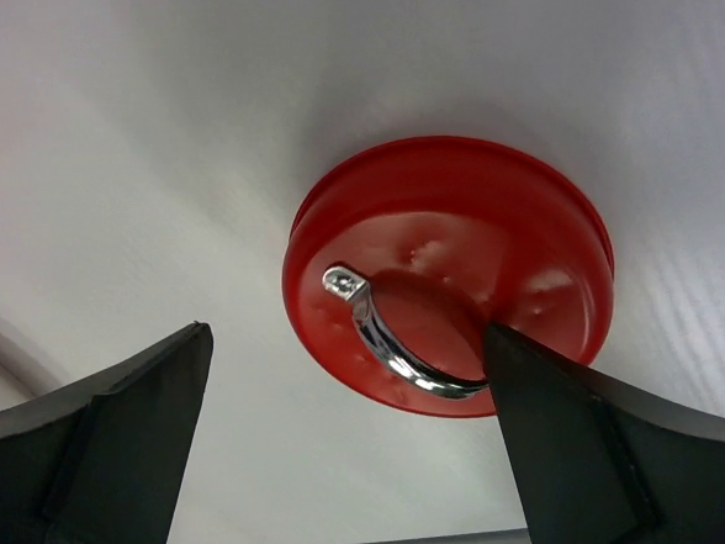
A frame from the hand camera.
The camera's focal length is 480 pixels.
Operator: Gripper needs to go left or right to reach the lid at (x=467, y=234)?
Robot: Right.
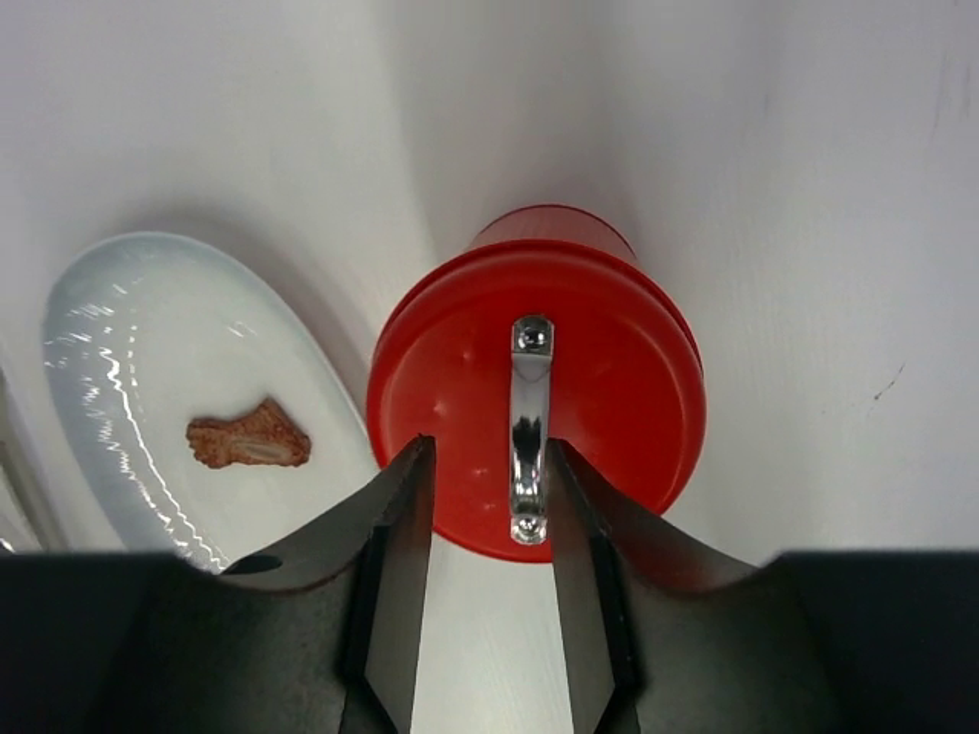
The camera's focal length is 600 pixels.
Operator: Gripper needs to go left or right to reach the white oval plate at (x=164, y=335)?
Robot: Left.
